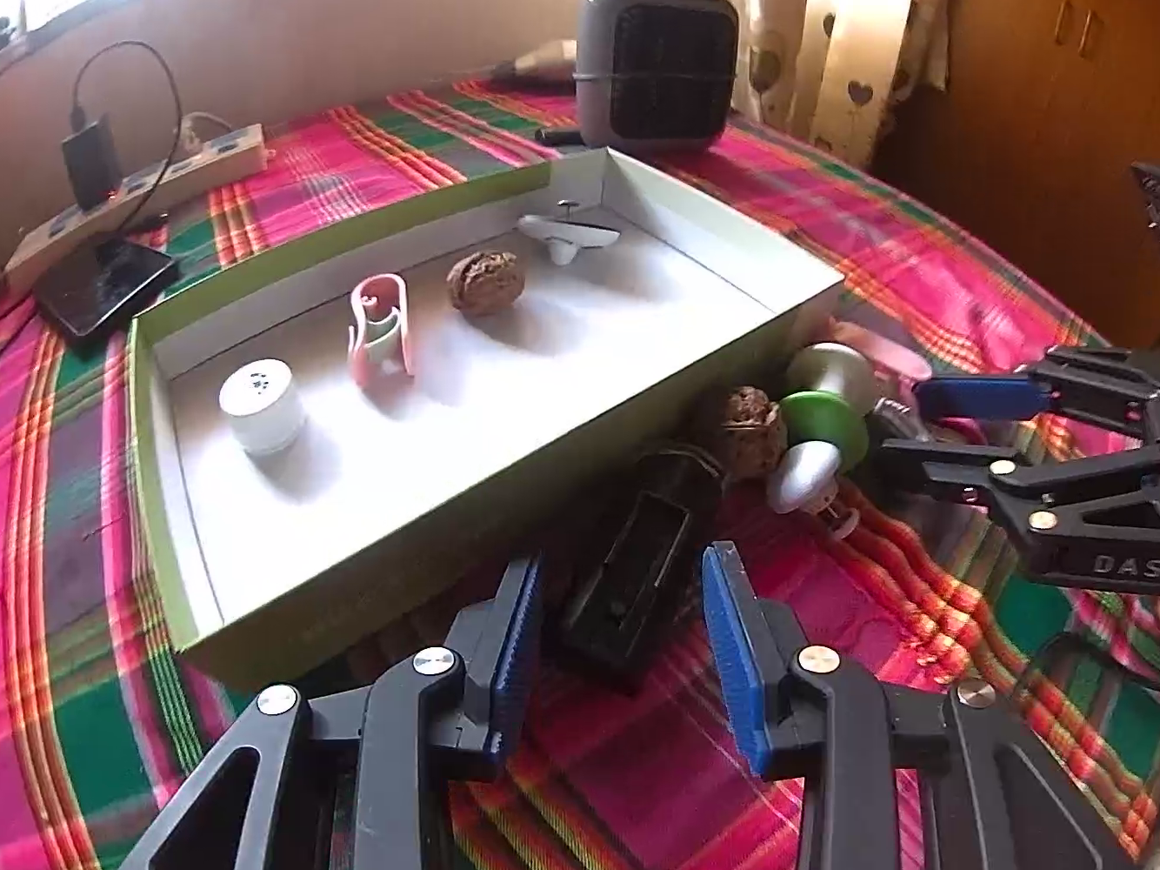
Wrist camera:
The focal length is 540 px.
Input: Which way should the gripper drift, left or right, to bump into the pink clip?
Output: left
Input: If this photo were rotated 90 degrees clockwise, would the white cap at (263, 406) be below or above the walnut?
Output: above
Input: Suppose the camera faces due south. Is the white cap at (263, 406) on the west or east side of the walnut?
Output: east
